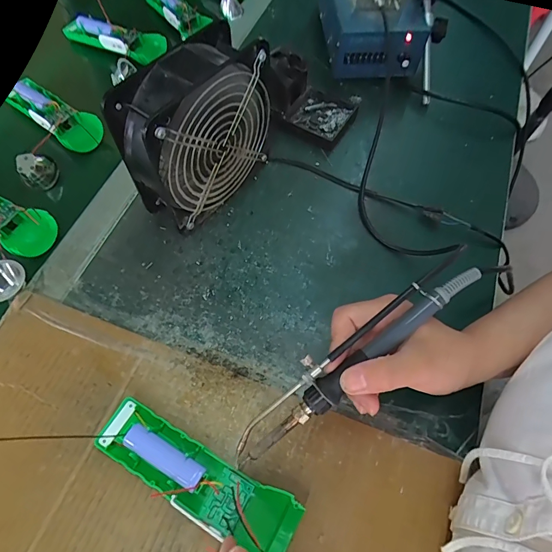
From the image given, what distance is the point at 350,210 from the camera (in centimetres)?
41.2

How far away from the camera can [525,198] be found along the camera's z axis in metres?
1.05

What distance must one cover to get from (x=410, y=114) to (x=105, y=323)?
0.38 m

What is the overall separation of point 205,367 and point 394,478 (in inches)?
6.86

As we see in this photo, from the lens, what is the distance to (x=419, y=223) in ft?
1.34

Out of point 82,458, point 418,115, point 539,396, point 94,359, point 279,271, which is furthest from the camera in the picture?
point 418,115

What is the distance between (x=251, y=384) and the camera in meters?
0.33

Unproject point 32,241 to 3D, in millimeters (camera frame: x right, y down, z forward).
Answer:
(-242, -34, 383)

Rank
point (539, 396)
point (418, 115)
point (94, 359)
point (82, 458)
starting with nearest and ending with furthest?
point (539, 396) < point (82, 458) < point (94, 359) < point (418, 115)

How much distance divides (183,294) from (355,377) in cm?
19.2

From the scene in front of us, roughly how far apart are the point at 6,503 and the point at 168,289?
0.20m

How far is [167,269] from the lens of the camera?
14.88 inches

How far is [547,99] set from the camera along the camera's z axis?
76.9cm

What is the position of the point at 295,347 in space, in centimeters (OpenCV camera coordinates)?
(1.8, 6.6, 35.3)

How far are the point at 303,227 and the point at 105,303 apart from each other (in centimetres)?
20.8

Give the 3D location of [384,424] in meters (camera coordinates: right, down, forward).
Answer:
(0.091, 0.124, 0.322)

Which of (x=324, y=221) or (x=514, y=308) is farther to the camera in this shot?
(x=324, y=221)

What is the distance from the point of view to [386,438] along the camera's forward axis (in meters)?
0.31

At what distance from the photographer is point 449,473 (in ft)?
0.98

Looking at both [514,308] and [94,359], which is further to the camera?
[94,359]

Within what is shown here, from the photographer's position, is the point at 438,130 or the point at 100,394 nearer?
the point at 100,394

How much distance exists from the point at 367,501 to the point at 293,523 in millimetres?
63

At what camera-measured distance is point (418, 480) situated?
0.971ft
